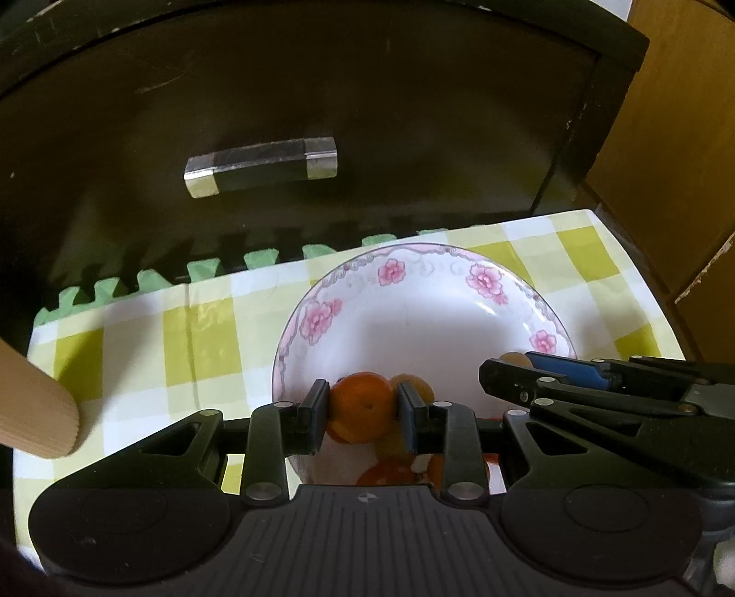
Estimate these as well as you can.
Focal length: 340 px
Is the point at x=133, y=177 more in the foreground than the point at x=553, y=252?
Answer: Yes.
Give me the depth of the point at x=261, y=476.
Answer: 6.6 centimeters.
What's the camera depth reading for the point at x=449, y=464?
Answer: 7.1 centimeters.
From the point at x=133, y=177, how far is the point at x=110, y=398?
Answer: 14.7 centimeters.
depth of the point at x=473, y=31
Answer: 13.8 centimeters.
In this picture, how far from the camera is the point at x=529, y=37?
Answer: 14.0 centimeters.
